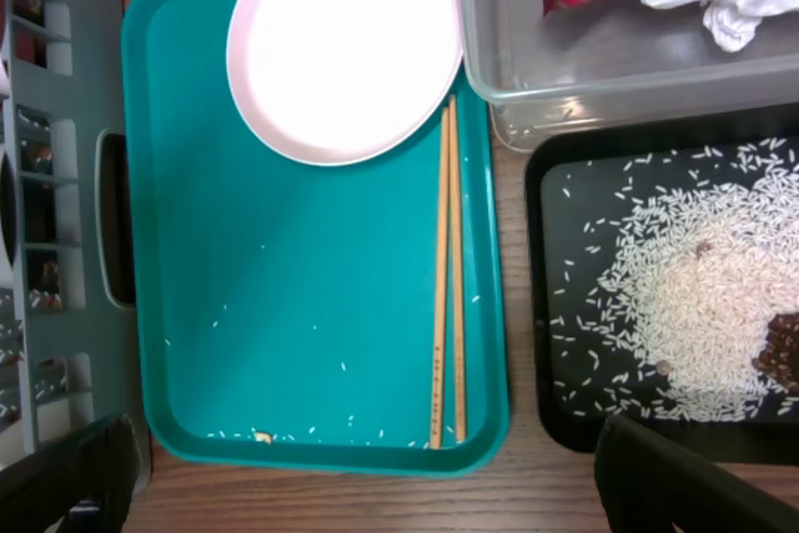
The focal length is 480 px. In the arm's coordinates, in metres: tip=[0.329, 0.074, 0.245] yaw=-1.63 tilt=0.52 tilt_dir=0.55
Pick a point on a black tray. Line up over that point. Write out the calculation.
Black tray: at (764, 441)
Spot straight below the gripper: (477, 313)
Error right in the picture ≈ 0.162 m
Error up in the picture ≈ -0.067 m
Picture right, in the arm's axes = (cos(yaw), sin(yaw)) = (cos(-1.63), sin(-1.63)) = (-0.059, -0.998)
Picture up, in the arm's axes = (-sin(yaw), cos(yaw)) = (0.998, -0.059)
Move = error right · picture right + error up · picture up = 0.162 · (-0.059, -0.998) + (-0.067) · (0.998, -0.059) = (-0.076, -0.158) m
New position = tip + move = (0.329, 0.074) + (-0.076, -0.158) = (0.253, -0.084) m
Length of the move = √((-0.076)² + (-0.158)²) = 0.175 m
Lined up already (within 0.02 m)? 0.175 ≥ 0.02, so no
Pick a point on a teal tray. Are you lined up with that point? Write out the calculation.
Teal tray: at (284, 245)
Spot straight below the gripper: (477, 313)
Error right in the picture ≈ -0.149 m
Error up in the picture ≈ 0.047 m
Picture right, in the arm's axes = (cos(yaw), sin(yaw)) = (cos(-1.63), sin(-1.63)) = (-0.059, -0.998)
Picture up, in the arm's axes = (-sin(yaw), cos(yaw)) = (0.998, -0.059)
Move = error right · picture right + error up · picture up = -0.149 · (-0.059, -0.998) + 0.047 · (0.998, -0.059) = (0.056, 0.146) m
New position = tip + move = (0.329, 0.074) + (0.056, 0.146) = (0.385, 0.220) m
Length of the move = √(0.056² + 0.146²) = 0.156 m
Lined up (within 0.02 m)? 0.156 ≥ 0.02, so no
